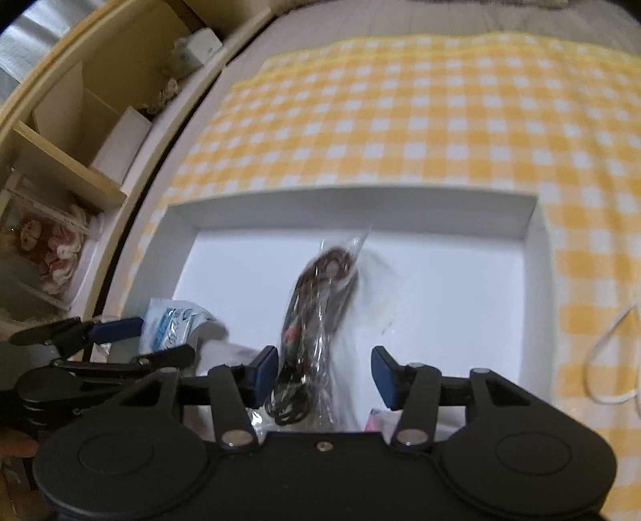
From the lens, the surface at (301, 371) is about 5.9 inches away.
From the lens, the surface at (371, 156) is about 10.1 inches away.
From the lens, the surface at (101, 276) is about 14.1 inches away.
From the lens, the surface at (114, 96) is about 18.6 inches away.
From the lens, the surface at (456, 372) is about 6.4 inches away.
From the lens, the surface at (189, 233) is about 11.4 inches away.
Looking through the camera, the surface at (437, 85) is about 10.4 inches away.
